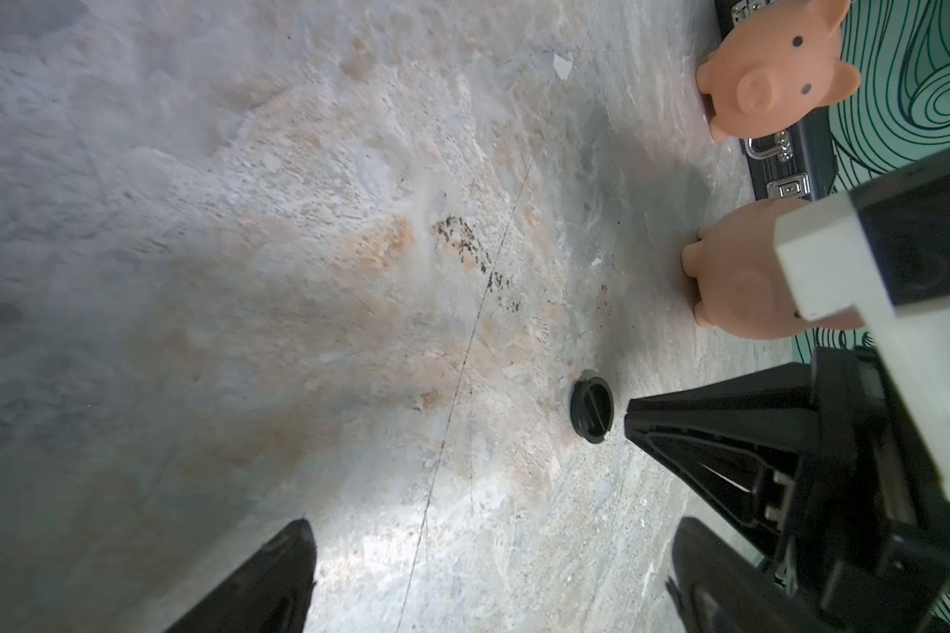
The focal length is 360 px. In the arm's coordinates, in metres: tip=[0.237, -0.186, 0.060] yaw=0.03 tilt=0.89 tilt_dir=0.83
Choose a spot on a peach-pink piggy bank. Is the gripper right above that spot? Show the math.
Peach-pink piggy bank: at (776, 72)
Going straight down, the gripper lands at: (401, 484)
Gap right in the picture ≈ 0.312 m
Gap up in the picture ≈ 0.283 m
Picture right, in the arm's axes = (cos(yaw), sin(yaw)) = (cos(0.03), sin(0.03)) = (1.000, 0.030)
Picture up, in the arm's axes = (-sin(yaw), cos(yaw)) = (-0.030, 1.000)
Move = gap right × picture right + gap up × picture up = 0.312 × (1.000, 0.030) + 0.283 × (-0.030, 1.000) = (0.304, 0.292) m
Target = tip + move = (0.237, -0.186) + (0.304, 0.292) = (0.541, 0.106) m
Distance to move = √(0.304² + 0.292²) = 0.422 m
Lined up (within 0.02 m)? 0.422 ≥ 0.02, so no
